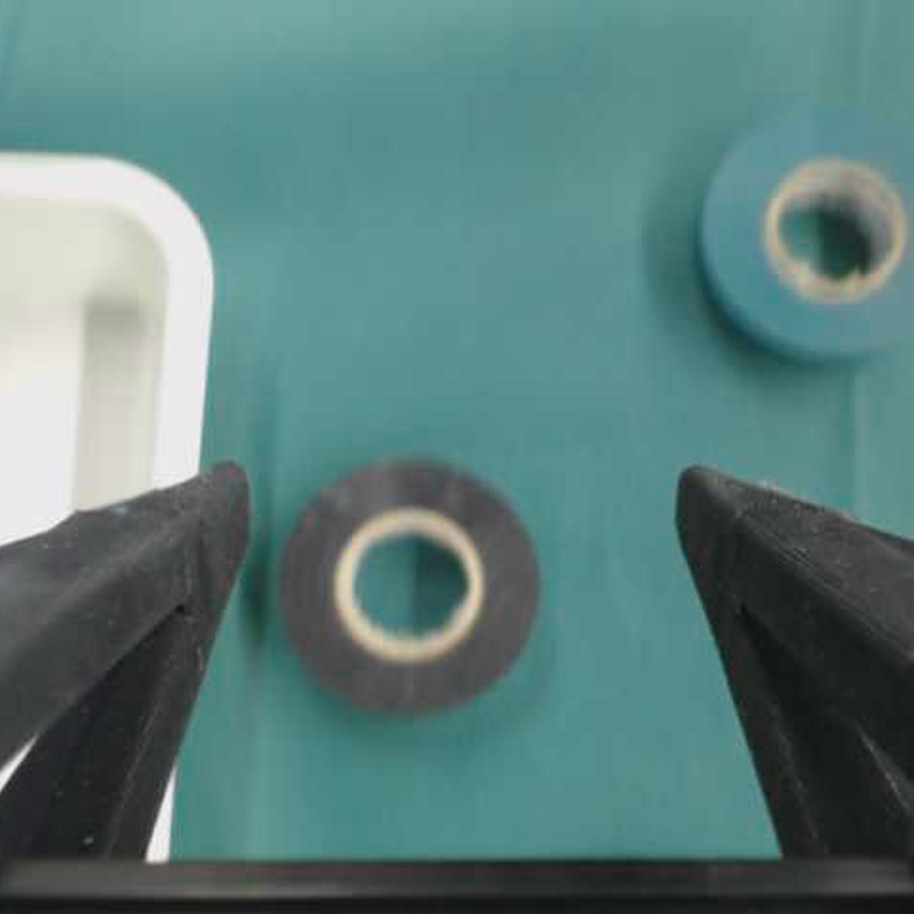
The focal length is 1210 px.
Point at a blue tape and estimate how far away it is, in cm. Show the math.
Pixel: (798, 324)
Endpoints: (785, 119), (867, 352)
Span in pixels = sqrt((867 - 785)**2 + (352 - 119)**2) = 247 px
Actual span ~ 7.0 cm
Distance = focal length * actual span / span in pixels = 1210 * 7.0 / 247 = 34.3 cm
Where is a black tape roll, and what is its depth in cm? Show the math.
Pixel: (387, 671)
Endpoints: (282, 586), (537, 586)
Span in pixels = 537 - 282 = 255 px
Actual span ~ 6.6 cm
Distance = focal length * actual span / span in pixels = 1210 * 6.6 / 255 = 31.3 cm
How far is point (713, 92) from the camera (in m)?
0.35
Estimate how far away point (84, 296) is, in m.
0.34
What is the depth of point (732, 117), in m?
0.35
